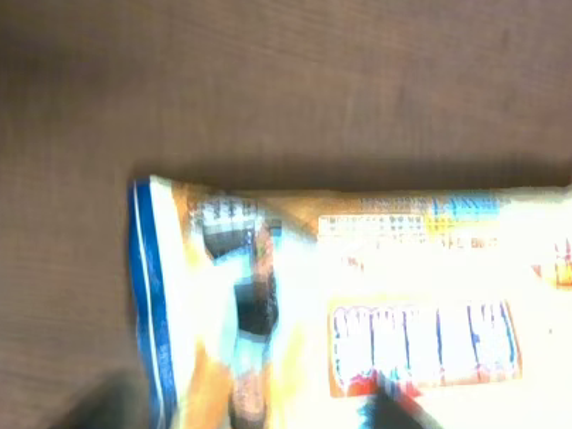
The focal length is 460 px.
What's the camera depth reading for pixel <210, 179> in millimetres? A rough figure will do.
201
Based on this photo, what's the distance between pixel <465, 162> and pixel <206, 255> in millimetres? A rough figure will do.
138
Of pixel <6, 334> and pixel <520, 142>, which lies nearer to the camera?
pixel <6, 334>
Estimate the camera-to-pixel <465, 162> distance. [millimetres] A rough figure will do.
237
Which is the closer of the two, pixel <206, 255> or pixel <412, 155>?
pixel <206, 255>
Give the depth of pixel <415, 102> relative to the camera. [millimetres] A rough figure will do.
230
